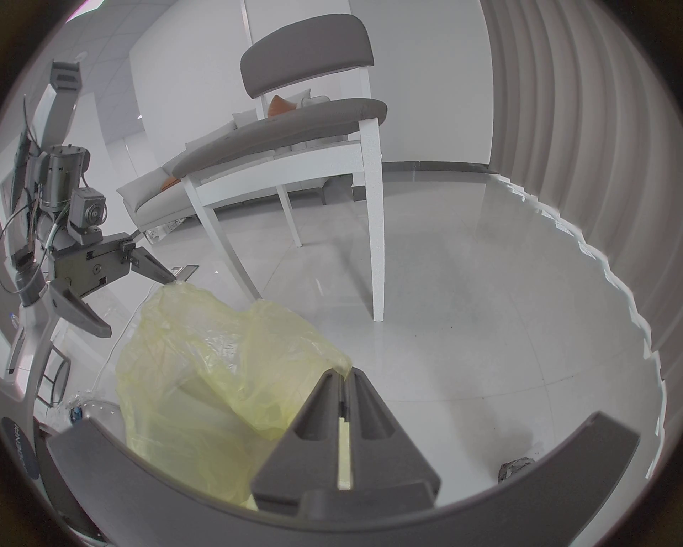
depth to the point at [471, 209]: 86.0 cm
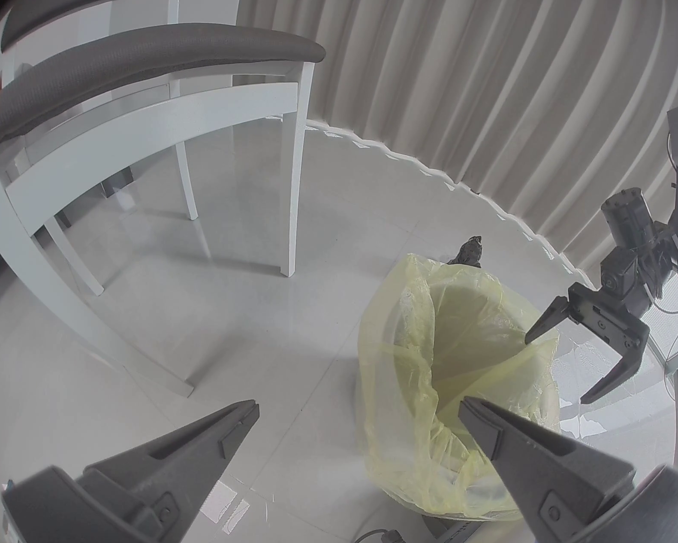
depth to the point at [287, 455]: 29.1 cm
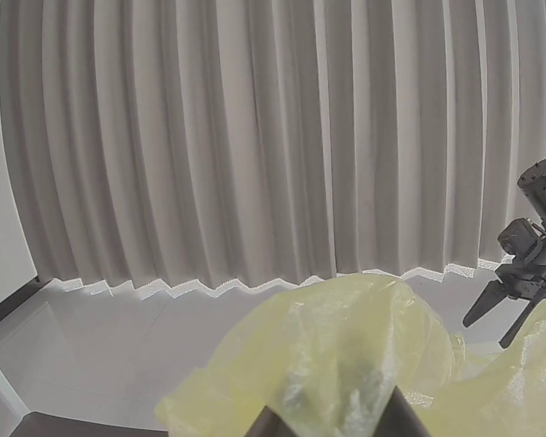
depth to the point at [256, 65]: 130.7 cm
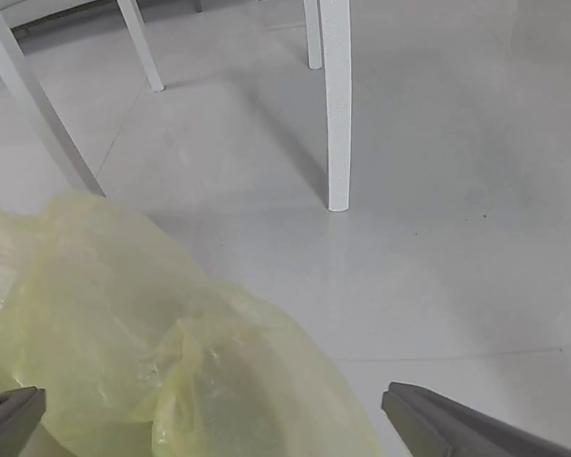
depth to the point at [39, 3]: 92.8 cm
